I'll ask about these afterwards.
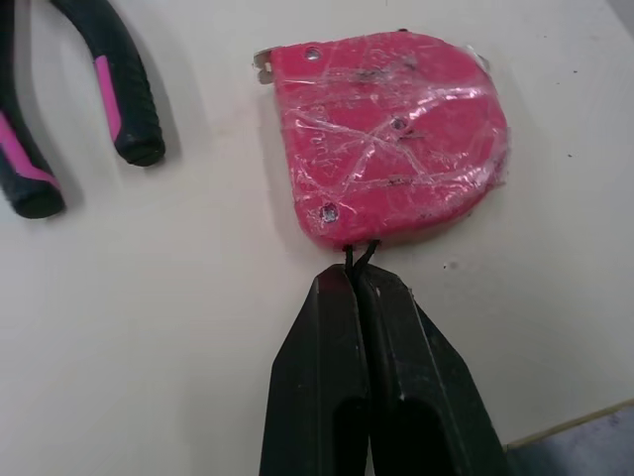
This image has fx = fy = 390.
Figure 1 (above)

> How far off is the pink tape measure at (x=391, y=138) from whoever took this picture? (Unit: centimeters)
9.8cm
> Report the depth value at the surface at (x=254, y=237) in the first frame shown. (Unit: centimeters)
10.8cm
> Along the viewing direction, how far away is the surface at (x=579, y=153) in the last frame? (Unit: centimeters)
10.9cm
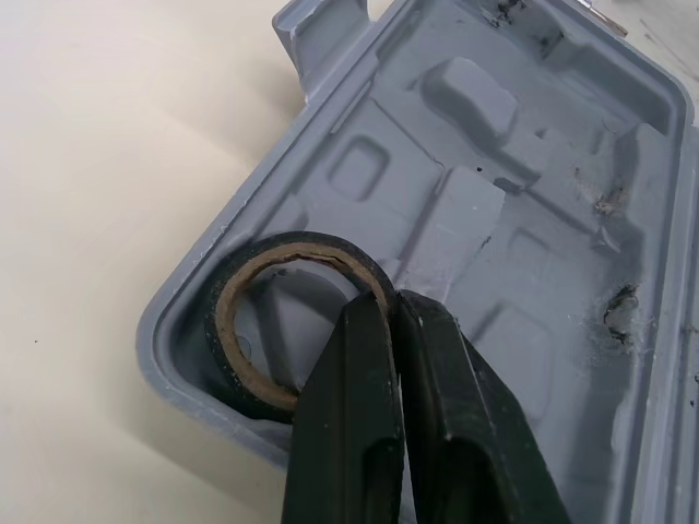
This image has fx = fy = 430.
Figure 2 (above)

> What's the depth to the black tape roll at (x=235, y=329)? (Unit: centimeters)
9.5cm
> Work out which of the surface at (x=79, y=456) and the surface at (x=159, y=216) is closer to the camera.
The surface at (x=79, y=456)
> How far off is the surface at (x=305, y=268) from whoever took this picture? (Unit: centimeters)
10.3cm
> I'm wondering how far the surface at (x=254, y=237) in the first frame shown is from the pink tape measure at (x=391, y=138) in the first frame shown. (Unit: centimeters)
4.5cm
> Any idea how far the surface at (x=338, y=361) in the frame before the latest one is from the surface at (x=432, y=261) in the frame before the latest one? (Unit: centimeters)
5.2cm
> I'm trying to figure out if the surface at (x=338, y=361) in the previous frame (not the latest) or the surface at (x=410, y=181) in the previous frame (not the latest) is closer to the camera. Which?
The surface at (x=338, y=361) in the previous frame (not the latest)
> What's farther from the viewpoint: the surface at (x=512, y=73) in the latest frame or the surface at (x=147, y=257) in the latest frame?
The surface at (x=512, y=73) in the latest frame
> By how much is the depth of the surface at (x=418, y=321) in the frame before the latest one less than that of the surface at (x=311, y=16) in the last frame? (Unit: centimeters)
3.7cm
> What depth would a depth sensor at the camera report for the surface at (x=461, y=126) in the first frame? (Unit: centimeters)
10.0cm
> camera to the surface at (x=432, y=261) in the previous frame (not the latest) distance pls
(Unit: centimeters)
10.4cm
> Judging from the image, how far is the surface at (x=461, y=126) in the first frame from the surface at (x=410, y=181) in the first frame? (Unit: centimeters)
2.1cm
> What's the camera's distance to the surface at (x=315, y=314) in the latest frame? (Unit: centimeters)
10.2cm
